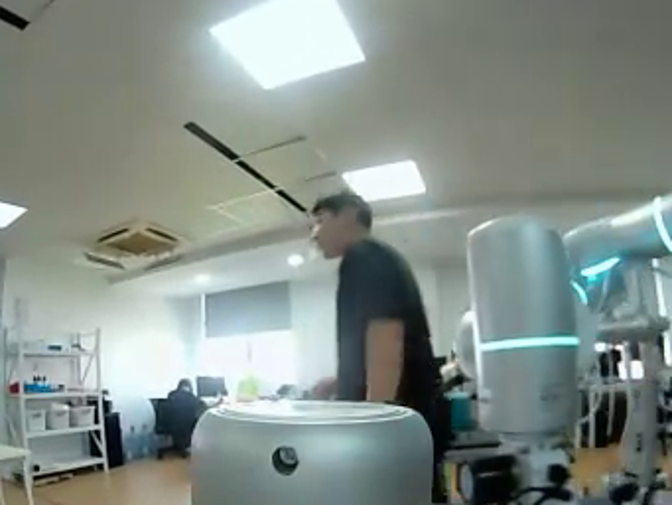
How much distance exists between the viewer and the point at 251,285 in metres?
5.641

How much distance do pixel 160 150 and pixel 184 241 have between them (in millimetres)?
1934

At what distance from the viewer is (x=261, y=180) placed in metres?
3.393

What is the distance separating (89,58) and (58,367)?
381.8 cm

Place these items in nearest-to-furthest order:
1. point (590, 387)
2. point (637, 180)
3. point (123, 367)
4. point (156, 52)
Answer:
point (156, 52) < point (637, 180) < point (590, 387) < point (123, 367)

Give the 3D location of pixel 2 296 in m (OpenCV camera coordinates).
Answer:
(-3.784, 0.254, 3.659)

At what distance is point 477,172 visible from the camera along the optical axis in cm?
342.3

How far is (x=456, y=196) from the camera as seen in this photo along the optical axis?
390.8cm

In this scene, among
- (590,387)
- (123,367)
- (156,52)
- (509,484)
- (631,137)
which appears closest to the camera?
(509,484)

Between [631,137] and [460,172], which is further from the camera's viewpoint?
[460,172]

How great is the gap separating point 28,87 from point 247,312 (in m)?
4.238

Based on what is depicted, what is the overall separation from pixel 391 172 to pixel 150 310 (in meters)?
3.984

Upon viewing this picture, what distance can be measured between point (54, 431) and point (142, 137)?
328.6 centimetres

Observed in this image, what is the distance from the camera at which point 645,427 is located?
1614 millimetres

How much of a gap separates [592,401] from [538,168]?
258.3cm

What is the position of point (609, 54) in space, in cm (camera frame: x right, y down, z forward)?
(155.1, -126.4, 184.5)

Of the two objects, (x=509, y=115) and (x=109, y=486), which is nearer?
(x=509, y=115)

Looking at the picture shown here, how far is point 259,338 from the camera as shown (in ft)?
17.738

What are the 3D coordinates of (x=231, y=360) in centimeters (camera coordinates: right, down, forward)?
(-142.4, 143.1, 540.8)

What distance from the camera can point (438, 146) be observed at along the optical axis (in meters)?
3.042

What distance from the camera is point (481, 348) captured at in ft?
1.133

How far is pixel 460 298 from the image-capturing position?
5033 mm

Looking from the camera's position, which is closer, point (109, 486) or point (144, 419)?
point (109, 486)
